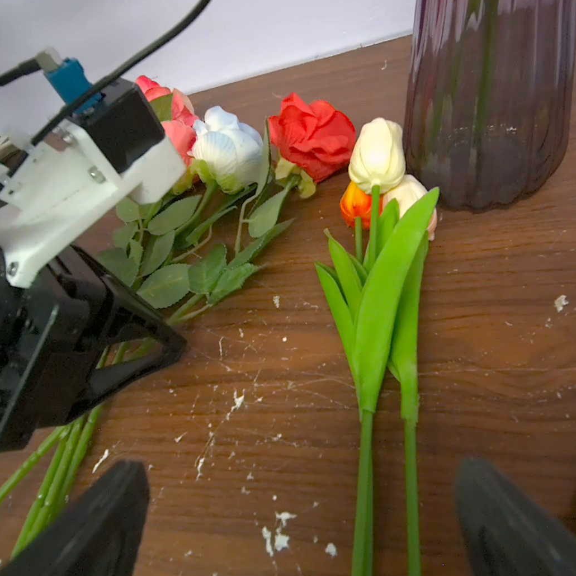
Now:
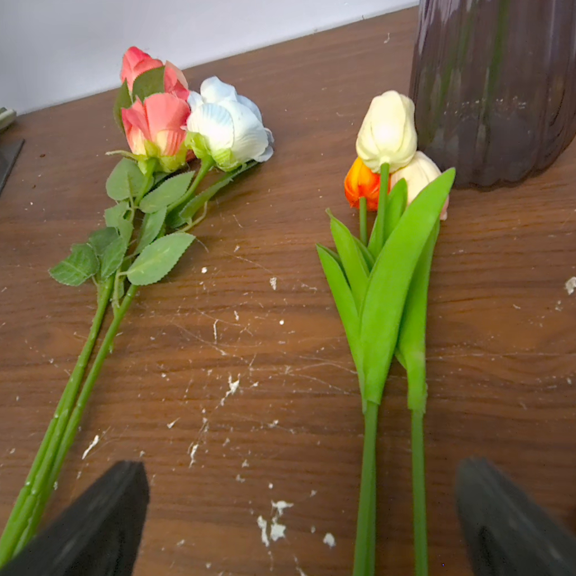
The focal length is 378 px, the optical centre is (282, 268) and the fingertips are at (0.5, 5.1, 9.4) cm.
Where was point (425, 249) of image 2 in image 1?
[414, 265]
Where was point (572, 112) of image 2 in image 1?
[559, 137]
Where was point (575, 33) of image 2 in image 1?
[556, 63]
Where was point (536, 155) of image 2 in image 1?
[525, 178]
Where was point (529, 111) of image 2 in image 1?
[518, 136]
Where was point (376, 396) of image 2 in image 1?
[370, 404]
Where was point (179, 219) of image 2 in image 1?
[186, 242]
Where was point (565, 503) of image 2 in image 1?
[554, 511]
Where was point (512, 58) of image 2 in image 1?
[499, 86]
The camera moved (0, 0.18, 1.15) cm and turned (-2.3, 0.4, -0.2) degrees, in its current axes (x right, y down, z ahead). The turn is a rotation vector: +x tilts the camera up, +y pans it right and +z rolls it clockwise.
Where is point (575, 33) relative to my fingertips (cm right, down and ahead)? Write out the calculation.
Match in image 1: (556, 63)
Lens distortion: small
Corrected for the turn = (556, 63) rotated by (2.3, -0.4, 0.2) degrees = (559, 45)
Shift in x = 559 - 575 = -16 px
Pixels from centre = 559 - 282 = 277 px
Depth = (focal length * move right - pixels from centre * move ahead) / shift = (378 * 0 - 277 * 1.15) / (-16) = (0 - 318.55) / (-16) = -318.55 / (-16) = 19.9 cm
Right of the camera: about 15.4 cm
Down from the camera: about -11.6 cm
Offset = (right, down, depth) - fingertips = (15.4, -11.6, 19.9) - (0.5, 5.1, 9.4) = (14.9, -16.7, 10.5) cm
If I closed now, would that point be between the fingertips? no
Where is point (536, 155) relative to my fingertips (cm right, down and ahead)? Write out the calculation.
Match in image 1: (525, 178)
Lens distortion: small
Corrected for the turn = (525, 178) rotated by (2.3, -0.4, 0.2) degrees = (524, 163)
Shift in x = 524 - 536 = -12 px
Pixels from centre = 524 - 282 = 242 px
Depth = (focal length * move right - pixels from centre * move ahead) / shift = (378 * 0 - 242 * 1.15) / (-12) = (0 - 278.3) / (-12) = -278.3 / (-12) = 23.2 cm
Right of the camera: about 15.6 cm
Down from the camera: about -6.5 cm
Offset = (right, down, depth) - fingertips = (15.6, -6.5, 23.2) - (0.5, 5.1, 9.4) = (15.1, -11.6, 13.8) cm
If I closed now, would that point be between the fingertips? no
